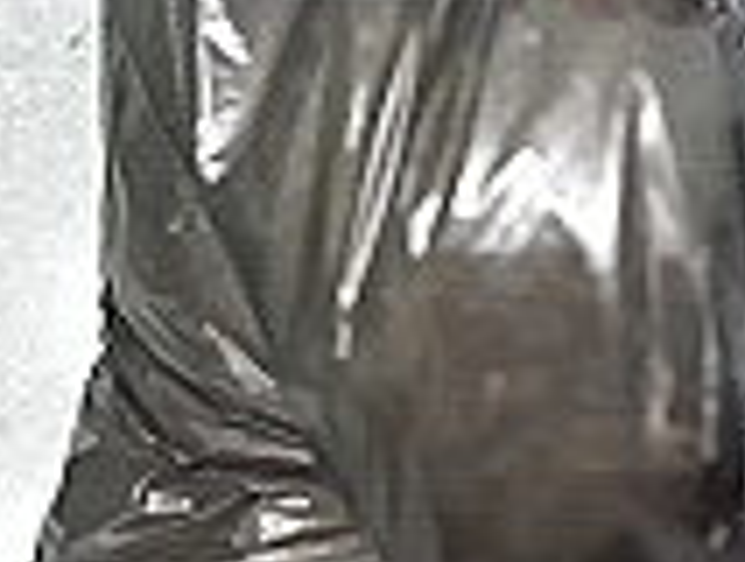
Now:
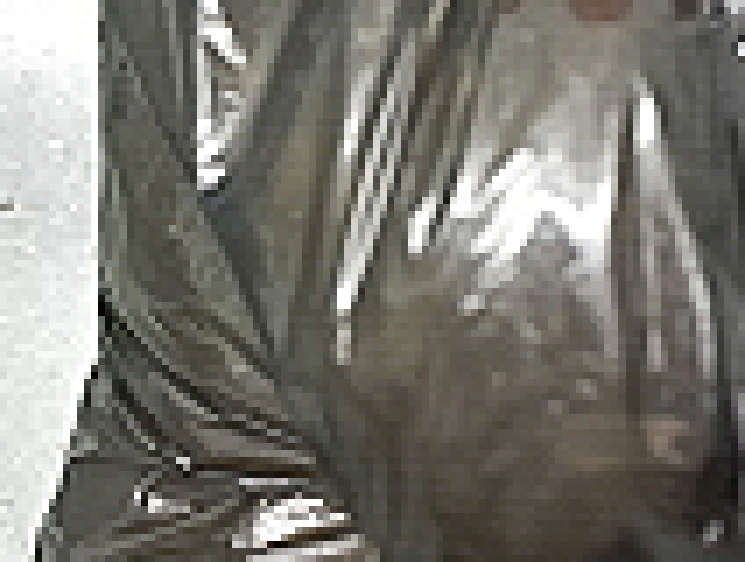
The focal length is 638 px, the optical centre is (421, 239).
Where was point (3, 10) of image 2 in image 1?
out of view
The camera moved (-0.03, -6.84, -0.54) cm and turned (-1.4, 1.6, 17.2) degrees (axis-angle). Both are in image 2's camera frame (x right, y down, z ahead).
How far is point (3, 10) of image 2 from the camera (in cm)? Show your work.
Same point in image 1: out of view, so can't triangulate
Depth ≈ 67.8 cm
